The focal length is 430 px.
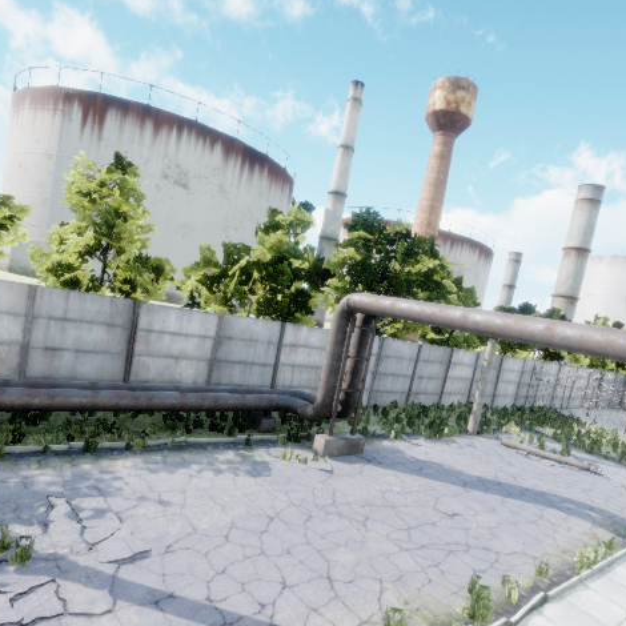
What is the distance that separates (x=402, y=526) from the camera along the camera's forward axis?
9.60 metres

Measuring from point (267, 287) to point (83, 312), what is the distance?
9.23 metres

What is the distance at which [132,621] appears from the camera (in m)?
5.77

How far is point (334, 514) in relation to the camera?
969cm

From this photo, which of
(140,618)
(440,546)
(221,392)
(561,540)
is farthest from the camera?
(221,392)

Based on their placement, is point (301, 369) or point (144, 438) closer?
point (144, 438)

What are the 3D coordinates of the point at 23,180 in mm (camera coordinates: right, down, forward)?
(-47947, -21614, 77175)

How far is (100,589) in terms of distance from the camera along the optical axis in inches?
246

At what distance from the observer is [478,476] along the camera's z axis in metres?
14.0

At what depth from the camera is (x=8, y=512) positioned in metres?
7.88

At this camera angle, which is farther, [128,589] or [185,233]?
[185,233]

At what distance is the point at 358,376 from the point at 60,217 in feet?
247

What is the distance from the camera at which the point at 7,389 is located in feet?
36.0

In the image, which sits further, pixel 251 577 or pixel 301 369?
pixel 301 369

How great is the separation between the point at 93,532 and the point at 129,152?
3010 inches

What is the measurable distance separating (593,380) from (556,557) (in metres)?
34.9

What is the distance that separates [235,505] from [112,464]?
340cm

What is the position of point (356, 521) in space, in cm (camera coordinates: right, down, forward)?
(103, 489, 952)

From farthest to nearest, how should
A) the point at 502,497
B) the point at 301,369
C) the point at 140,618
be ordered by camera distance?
the point at 301,369 > the point at 502,497 > the point at 140,618

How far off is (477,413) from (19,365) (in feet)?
59.5

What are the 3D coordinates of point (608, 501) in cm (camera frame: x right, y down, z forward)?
(1026, 655, 1357)

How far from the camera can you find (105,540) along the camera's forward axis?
294 inches

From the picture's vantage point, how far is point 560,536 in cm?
1037
